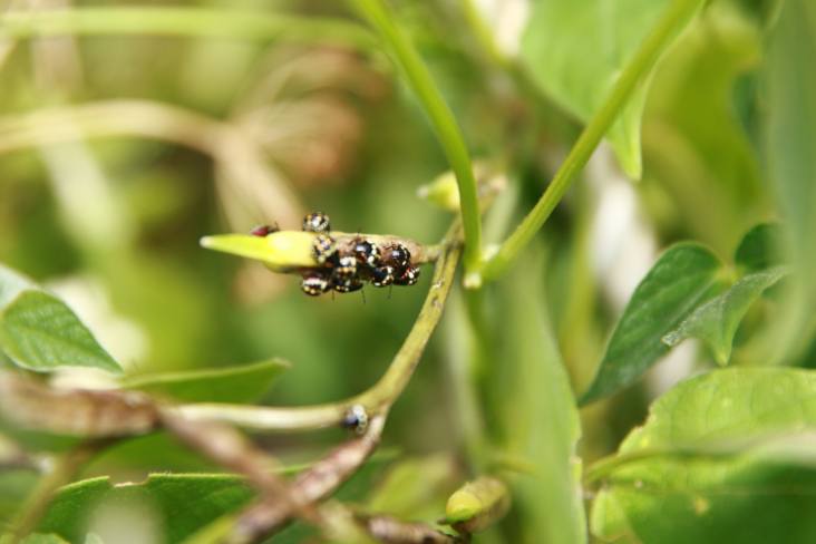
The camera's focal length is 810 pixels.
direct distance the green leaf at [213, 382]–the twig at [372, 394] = 27 millimetres.
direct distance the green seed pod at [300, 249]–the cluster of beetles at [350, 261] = 7 millimetres.
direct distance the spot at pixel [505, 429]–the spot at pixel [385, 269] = 45 millimetres.
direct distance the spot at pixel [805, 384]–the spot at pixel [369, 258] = 48 millimetres.
